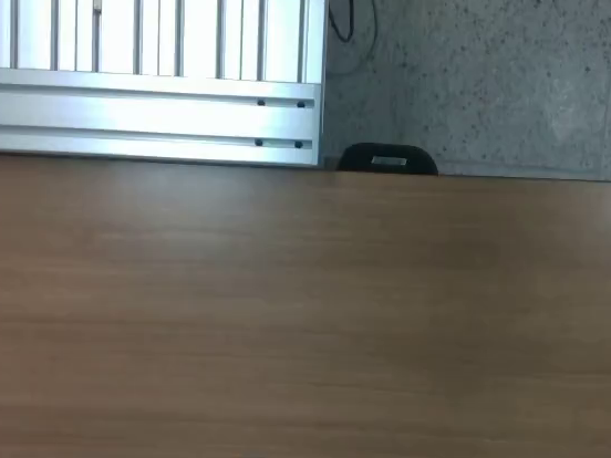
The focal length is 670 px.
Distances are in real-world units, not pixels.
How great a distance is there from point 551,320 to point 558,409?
77mm

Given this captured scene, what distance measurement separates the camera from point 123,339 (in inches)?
22.66

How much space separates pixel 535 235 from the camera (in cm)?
56.0

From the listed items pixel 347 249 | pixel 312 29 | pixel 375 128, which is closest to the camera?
pixel 312 29

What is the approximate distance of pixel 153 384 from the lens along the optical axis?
577 millimetres

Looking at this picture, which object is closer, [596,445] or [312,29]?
[312,29]

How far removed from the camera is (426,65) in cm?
129.6

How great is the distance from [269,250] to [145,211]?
10.8 cm

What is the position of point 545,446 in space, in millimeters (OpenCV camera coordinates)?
(204, 185, 574)

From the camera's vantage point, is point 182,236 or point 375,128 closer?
point 182,236

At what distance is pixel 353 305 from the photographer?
56.9cm

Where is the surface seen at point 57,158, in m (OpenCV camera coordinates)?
(-0.204, -0.058, 0.567)

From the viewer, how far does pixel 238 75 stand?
50.0 centimetres

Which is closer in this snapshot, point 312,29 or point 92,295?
point 312,29

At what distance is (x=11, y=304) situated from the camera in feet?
1.890

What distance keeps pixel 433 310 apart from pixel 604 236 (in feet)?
0.504

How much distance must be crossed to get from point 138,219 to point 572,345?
1.242 feet

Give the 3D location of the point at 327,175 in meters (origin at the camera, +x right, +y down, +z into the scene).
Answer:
(0.018, -0.045, 0.562)

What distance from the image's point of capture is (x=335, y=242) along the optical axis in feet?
1.854

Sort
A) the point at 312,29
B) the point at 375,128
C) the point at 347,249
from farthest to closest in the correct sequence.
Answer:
1. the point at 375,128
2. the point at 347,249
3. the point at 312,29

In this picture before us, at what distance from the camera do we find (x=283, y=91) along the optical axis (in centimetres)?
49.3

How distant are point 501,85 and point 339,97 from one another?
0.311 metres

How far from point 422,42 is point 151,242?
0.884 metres
